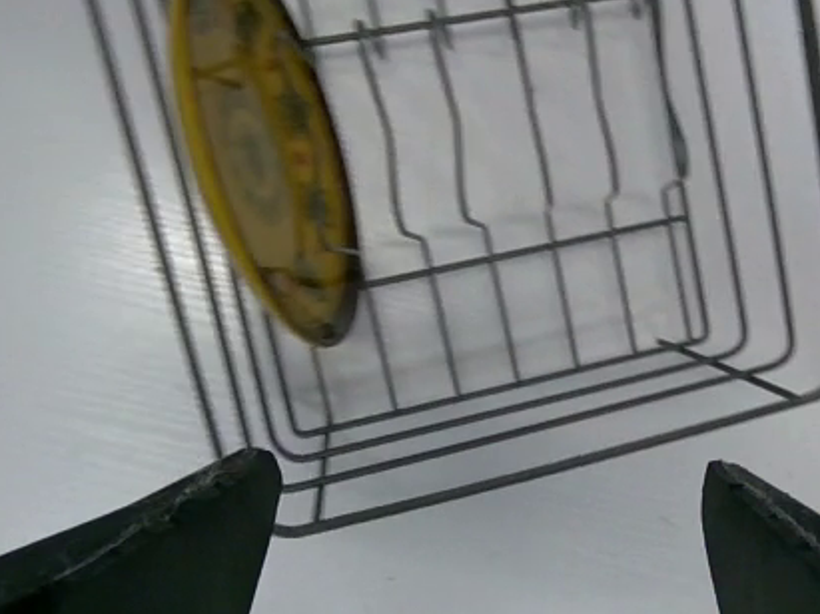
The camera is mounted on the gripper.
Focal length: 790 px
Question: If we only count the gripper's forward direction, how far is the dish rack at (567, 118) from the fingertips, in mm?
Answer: Looking down the gripper's axis, the fingertips are behind the dish rack at (567, 118) by 271 millimetres.

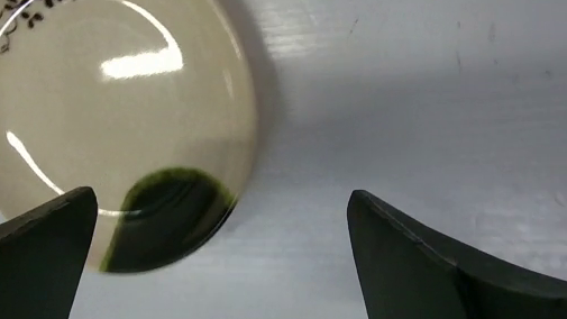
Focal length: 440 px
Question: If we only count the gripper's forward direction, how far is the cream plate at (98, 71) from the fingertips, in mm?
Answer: Looking down the gripper's axis, the fingertips are behind the cream plate at (98, 71) by 70 millimetres.

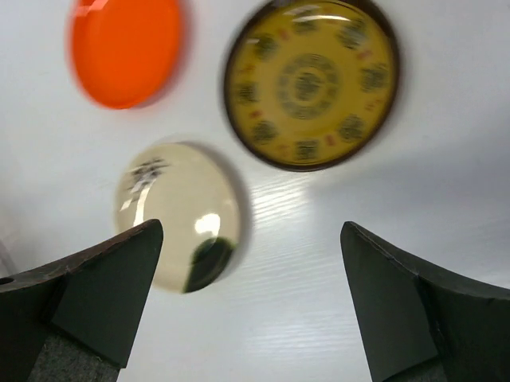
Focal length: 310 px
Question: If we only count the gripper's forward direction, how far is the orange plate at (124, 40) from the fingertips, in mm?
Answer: Looking down the gripper's axis, the fingertips are behind the orange plate at (124, 40) by 260 millimetres.

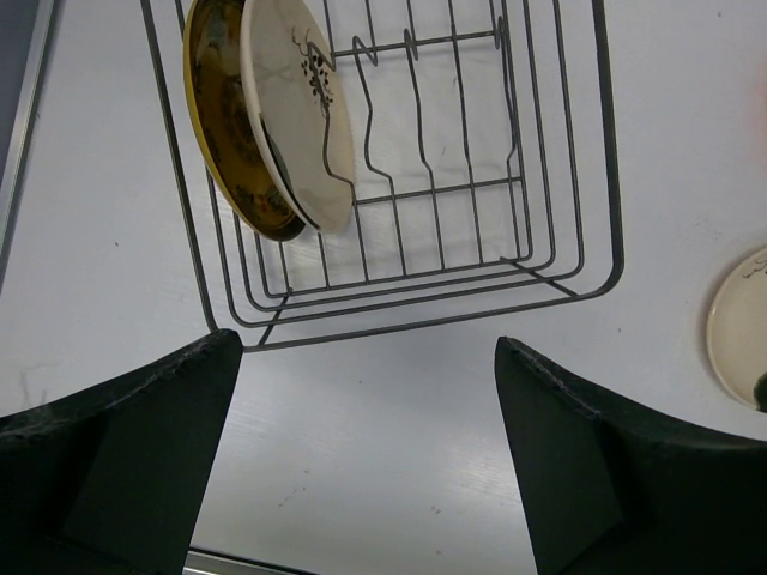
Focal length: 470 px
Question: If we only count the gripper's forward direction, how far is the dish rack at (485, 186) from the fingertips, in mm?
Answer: Looking down the gripper's axis, the fingertips are behind the dish rack at (485, 186) by 228 millimetres.

